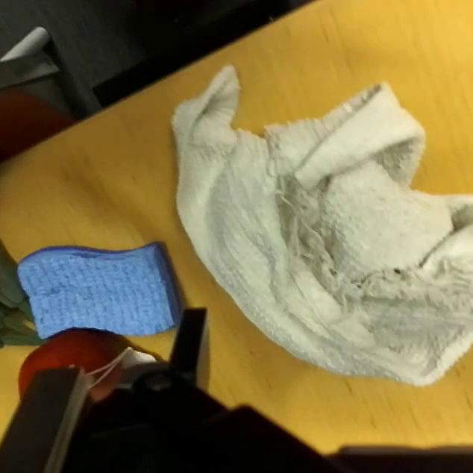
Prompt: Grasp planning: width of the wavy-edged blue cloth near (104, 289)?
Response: 2.3 inches

